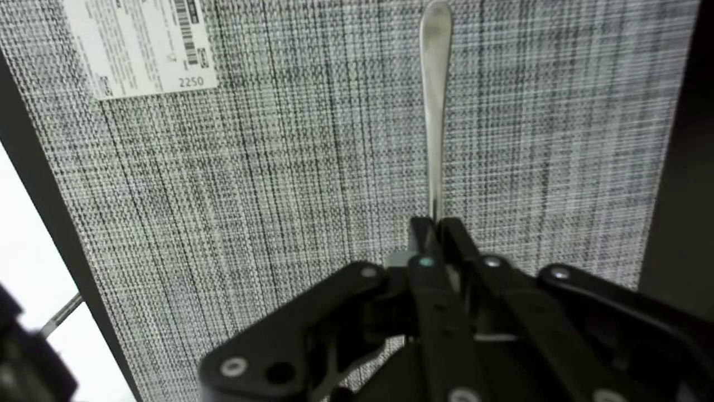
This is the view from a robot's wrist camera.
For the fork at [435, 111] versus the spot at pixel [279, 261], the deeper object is the spot at pixel [279, 261].
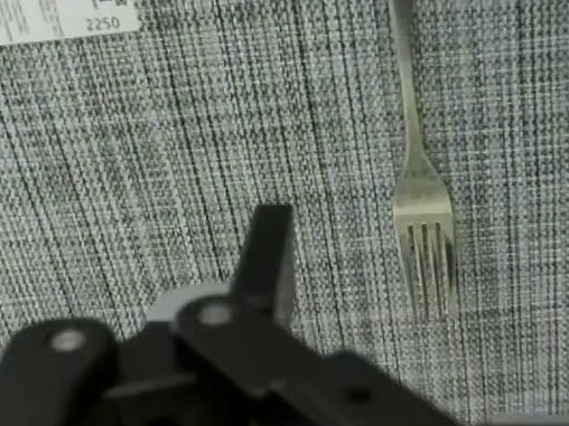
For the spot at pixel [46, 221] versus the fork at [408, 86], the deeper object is the spot at pixel [46, 221].
